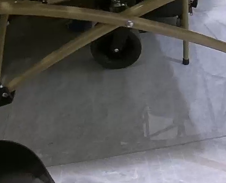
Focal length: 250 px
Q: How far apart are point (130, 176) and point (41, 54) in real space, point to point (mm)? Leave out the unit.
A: 704
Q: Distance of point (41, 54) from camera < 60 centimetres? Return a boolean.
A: false
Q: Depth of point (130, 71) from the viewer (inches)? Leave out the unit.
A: 33.0
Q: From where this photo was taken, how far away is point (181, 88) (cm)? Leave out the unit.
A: 74.2
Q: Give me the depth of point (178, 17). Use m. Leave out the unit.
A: 1.005
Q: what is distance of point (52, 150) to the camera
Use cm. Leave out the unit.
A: 63.6
